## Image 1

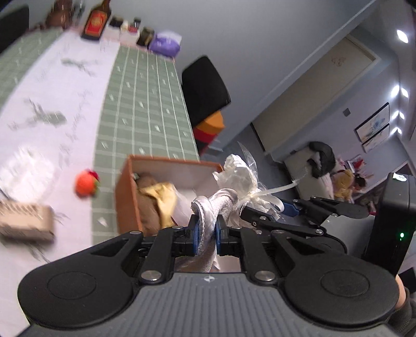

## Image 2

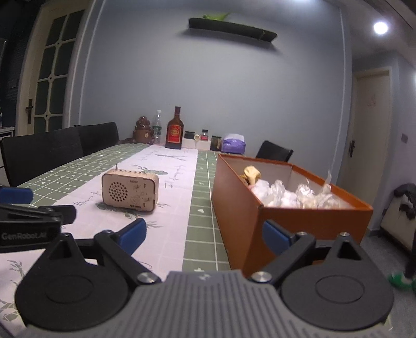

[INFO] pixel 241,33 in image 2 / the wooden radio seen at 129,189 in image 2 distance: 51.0 inches
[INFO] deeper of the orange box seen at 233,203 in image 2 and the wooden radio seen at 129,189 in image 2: The wooden radio
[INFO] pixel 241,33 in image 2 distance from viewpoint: 42.0 inches
